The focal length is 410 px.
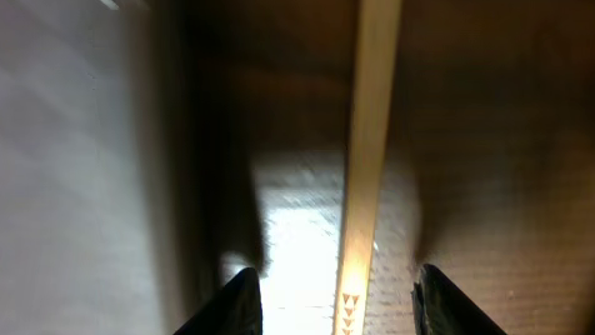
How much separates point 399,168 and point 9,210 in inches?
3.47

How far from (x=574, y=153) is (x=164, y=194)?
9.5 centimetres

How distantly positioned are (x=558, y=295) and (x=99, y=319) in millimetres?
124

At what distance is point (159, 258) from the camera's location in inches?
3.99

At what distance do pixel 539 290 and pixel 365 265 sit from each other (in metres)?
0.051

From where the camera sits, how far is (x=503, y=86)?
3.25 inches

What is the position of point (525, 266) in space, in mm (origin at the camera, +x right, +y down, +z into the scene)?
(61, 27, 104)

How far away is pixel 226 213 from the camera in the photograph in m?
0.097

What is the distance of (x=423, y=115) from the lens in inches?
3.32

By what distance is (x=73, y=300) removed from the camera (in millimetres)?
107

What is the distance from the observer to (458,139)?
0.087 m

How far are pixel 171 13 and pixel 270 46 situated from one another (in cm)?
2.0

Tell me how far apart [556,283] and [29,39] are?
13.7cm

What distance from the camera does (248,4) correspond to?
0.077 metres

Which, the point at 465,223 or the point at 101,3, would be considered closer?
the point at 101,3

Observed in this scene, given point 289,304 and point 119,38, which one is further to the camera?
point 289,304

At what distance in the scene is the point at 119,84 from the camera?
0.084 metres

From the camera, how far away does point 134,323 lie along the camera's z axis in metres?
0.110

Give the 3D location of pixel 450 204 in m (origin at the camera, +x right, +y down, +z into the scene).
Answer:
(0.037, 0.009, 0.095)

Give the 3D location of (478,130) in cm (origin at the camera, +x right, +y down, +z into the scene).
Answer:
(4.0, -0.8, 8.6)
